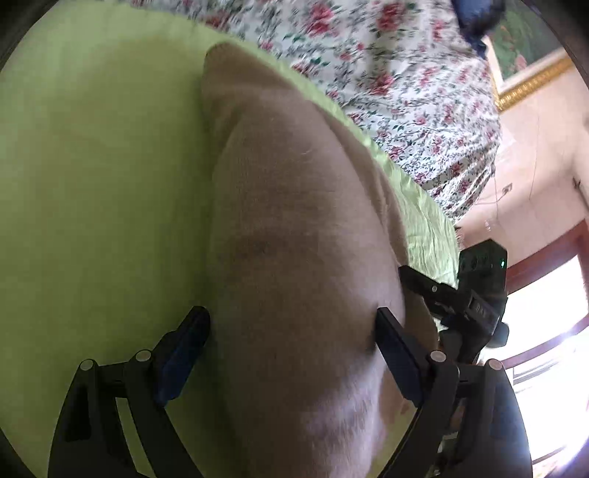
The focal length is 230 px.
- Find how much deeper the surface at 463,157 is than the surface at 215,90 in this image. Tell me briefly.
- Around 31.5 centimeters deeper.
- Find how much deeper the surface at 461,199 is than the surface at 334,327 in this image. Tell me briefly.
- Around 51.5 centimeters deeper.
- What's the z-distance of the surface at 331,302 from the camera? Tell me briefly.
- That's 9.2 centimeters.
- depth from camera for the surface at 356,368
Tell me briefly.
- 8.7 centimeters.
